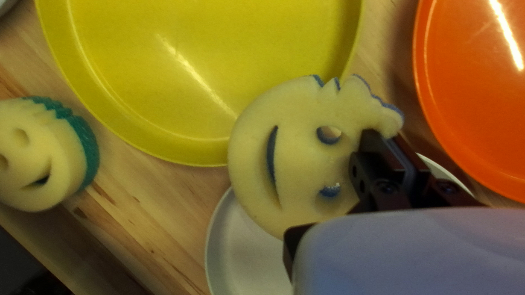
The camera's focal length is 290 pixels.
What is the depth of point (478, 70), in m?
0.217
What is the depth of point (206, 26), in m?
0.236
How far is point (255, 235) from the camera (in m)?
0.281
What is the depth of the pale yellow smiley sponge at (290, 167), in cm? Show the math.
True span: about 10.1 cm
Edge pixels: (249, 215), (365, 81)
Span in the image = sqrt((365 - 249)^2 + (215 - 81)^2) = 177 px
Distance from the camera = focal length * true span / span in the image = 290 * 10.1 / 177 = 16.5 cm
